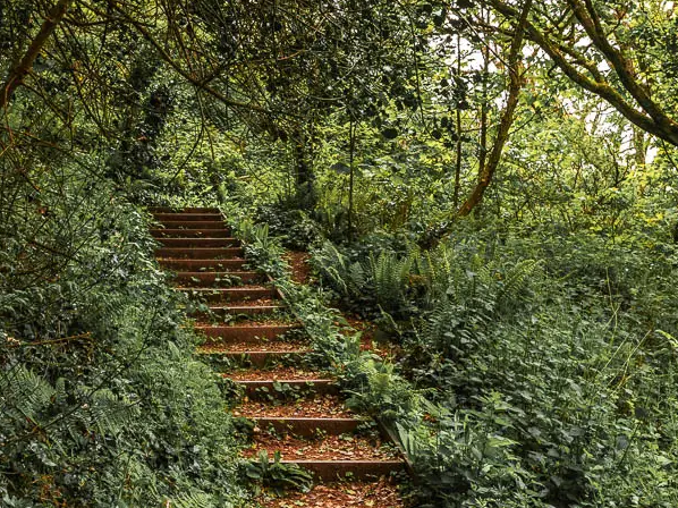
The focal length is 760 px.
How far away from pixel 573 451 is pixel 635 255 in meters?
6.27

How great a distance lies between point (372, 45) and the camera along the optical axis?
413 centimetres

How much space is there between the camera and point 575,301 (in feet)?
35.3

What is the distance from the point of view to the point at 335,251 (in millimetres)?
11590

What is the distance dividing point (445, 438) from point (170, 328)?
123 inches

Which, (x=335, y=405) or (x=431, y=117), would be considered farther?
(x=335, y=405)

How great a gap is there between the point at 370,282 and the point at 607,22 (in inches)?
190

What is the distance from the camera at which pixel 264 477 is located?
6225 millimetres

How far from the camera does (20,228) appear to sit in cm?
501

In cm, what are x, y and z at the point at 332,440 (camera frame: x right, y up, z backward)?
(-6, -173, -707)

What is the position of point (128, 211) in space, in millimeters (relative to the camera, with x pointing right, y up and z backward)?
(-2432, 491, -8734)

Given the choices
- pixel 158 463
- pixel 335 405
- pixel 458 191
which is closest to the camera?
pixel 158 463

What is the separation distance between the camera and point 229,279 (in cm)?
1093

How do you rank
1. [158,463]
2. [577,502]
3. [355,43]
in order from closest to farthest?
[355,43] < [158,463] < [577,502]

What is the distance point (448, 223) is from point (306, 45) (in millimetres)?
8100

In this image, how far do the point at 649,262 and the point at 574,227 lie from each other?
230 centimetres

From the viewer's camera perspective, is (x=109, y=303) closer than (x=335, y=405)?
Yes

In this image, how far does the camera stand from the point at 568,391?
704 cm

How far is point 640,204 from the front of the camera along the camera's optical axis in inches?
555

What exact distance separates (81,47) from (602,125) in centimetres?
1366

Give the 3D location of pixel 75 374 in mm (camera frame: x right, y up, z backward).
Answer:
(-1710, -782, -4896)

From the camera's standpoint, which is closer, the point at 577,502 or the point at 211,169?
the point at 577,502

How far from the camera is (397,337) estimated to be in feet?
31.4
